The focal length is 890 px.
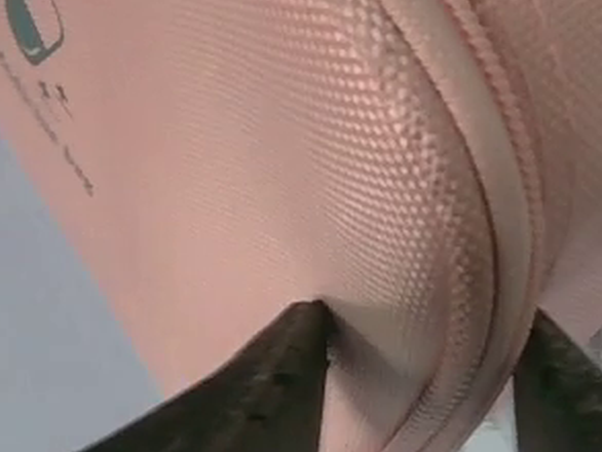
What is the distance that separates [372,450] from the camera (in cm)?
14.1

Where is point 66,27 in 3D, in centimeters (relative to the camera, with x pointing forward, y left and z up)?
(18.2, 4.5, 3.9)

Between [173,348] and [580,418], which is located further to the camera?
[173,348]

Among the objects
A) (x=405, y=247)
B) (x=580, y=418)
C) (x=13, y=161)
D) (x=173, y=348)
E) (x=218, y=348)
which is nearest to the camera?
(x=580, y=418)

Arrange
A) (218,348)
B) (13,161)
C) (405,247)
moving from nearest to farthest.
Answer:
(405,247) < (218,348) < (13,161)

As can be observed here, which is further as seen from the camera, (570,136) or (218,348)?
(218,348)

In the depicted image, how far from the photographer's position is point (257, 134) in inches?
5.19

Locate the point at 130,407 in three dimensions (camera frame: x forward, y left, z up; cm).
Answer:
(45.1, 8.1, -8.9)

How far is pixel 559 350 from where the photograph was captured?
11.6 centimetres

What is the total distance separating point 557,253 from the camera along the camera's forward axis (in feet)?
0.417

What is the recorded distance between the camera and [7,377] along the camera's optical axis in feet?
1.414

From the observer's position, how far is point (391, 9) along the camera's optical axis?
99mm

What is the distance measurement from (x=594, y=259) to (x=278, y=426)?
64 millimetres

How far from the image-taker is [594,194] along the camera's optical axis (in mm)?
123

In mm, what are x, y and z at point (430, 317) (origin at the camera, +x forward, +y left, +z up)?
(116, -17, -12)

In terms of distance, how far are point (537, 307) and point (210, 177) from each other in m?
0.060

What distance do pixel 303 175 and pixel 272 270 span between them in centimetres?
2.9

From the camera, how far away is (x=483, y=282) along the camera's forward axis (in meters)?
0.112

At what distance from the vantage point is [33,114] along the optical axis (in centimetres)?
22.9

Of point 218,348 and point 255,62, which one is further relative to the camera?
point 218,348

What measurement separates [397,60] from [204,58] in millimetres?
43

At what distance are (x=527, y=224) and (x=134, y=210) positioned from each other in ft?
0.363

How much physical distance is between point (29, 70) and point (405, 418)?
0.431ft
